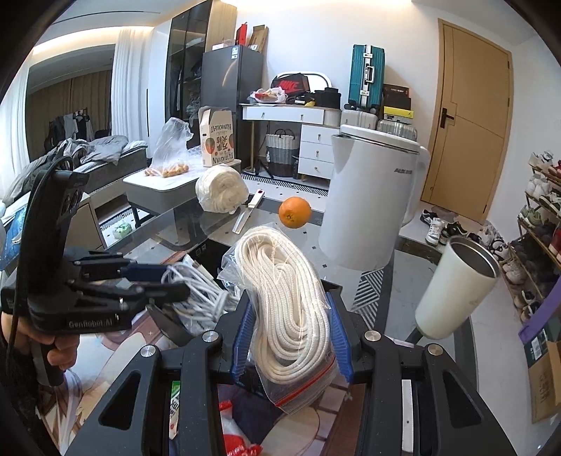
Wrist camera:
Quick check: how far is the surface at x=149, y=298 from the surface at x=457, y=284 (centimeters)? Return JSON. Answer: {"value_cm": 30}
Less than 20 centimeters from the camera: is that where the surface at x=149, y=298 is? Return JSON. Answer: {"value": true}
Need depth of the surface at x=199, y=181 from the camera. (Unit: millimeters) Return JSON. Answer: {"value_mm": 458}
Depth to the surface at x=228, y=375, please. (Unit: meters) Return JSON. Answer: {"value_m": 0.06}
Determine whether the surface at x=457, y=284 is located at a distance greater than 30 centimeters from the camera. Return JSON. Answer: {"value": false}
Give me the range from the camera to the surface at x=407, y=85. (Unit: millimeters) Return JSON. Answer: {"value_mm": 1434}
